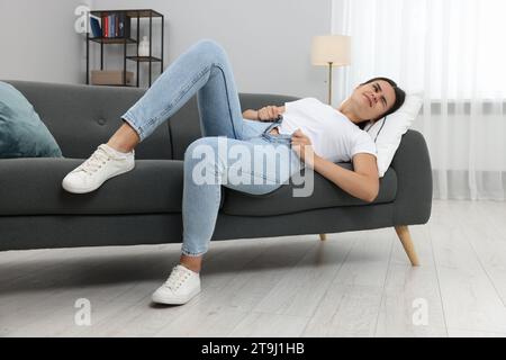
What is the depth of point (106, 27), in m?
5.094
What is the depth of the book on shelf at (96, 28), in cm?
514.8
